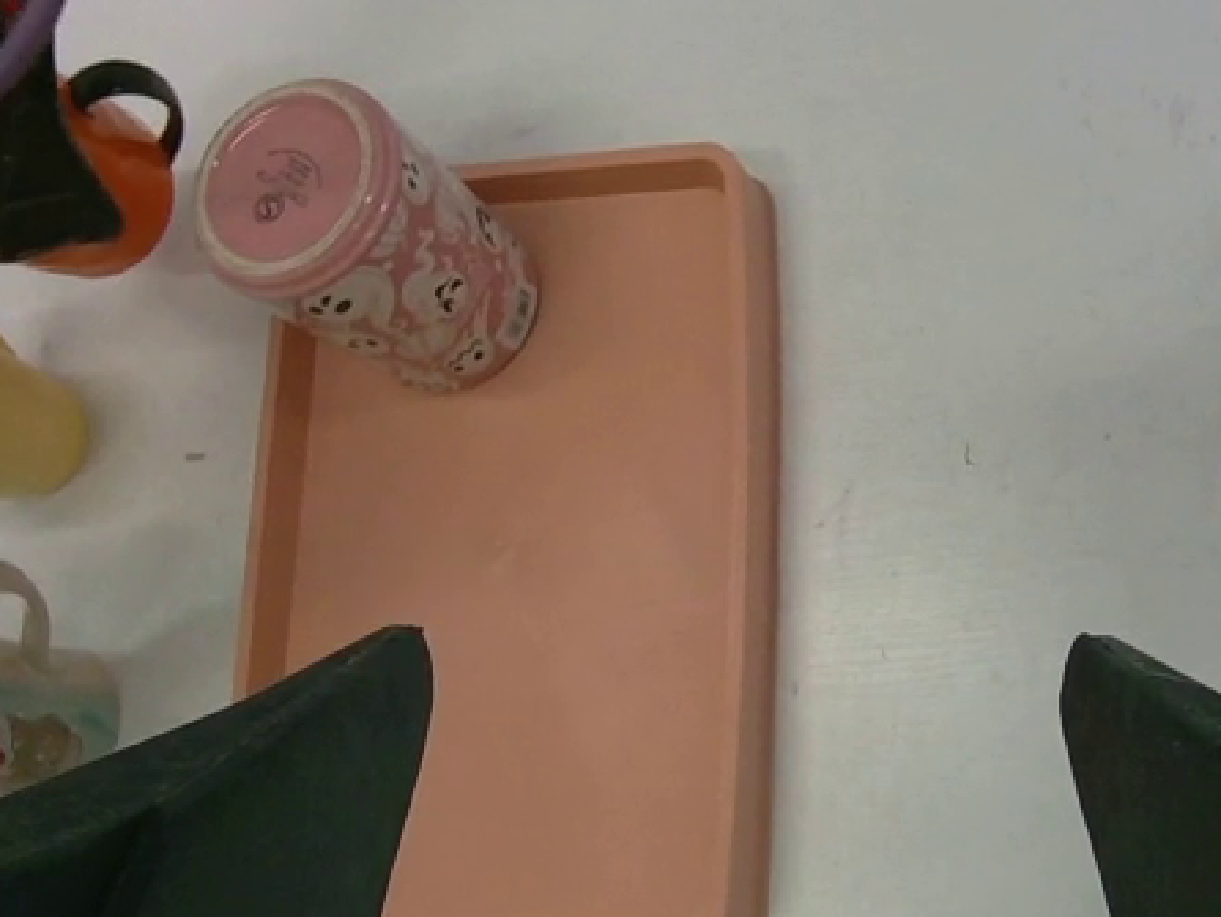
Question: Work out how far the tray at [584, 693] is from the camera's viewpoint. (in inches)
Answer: approx. 17.5 inches

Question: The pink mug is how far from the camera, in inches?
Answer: approx. 14.6 inches

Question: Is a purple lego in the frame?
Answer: no

